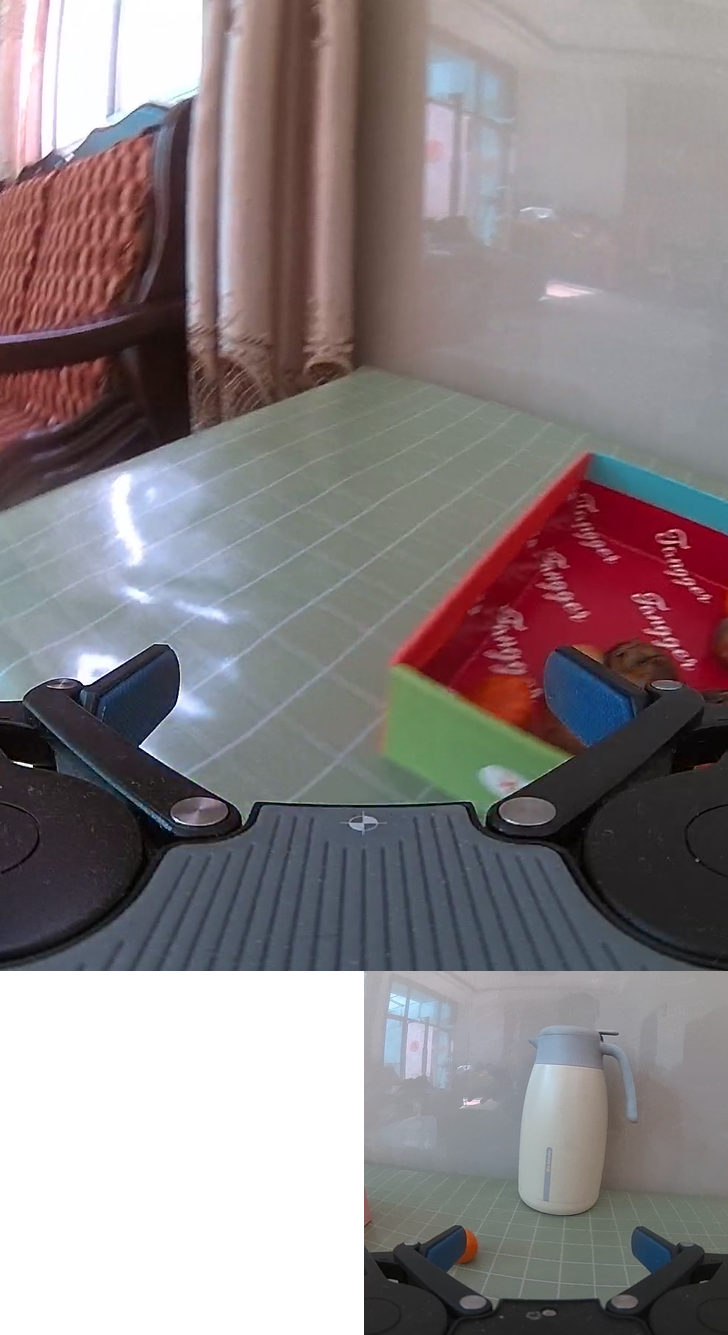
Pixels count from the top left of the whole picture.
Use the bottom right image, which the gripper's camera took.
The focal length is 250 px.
The z-distance from the camera to the jug near (564, 1141) is 13 in.
Measured point to point, the jug near (564, 1141) and the spot at (642, 1270) are 7 in apart.
Relative to the camera, the spot at (642, 1270) sits at a depth of 10 in.
